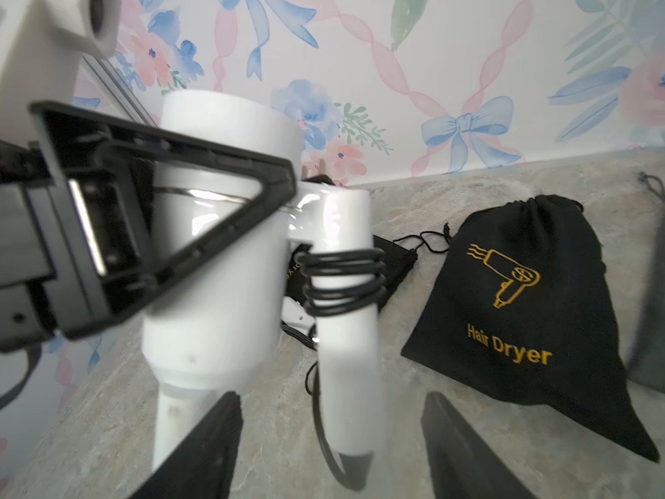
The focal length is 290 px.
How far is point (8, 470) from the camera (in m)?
0.47
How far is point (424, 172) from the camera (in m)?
0.57
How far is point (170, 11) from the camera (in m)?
0.54
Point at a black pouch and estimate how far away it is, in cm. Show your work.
Location: (514, 316)
Edge pixels: (530, 405), (596, 236)
Size in the image = sqrt((596 - 530)**2 + (405 - 236)**2) = 181 px
Real size ~ 17.6 cm
Distance = focal length * real size / size in the image = 290 * 17.6 / 181 = 28.2 cm
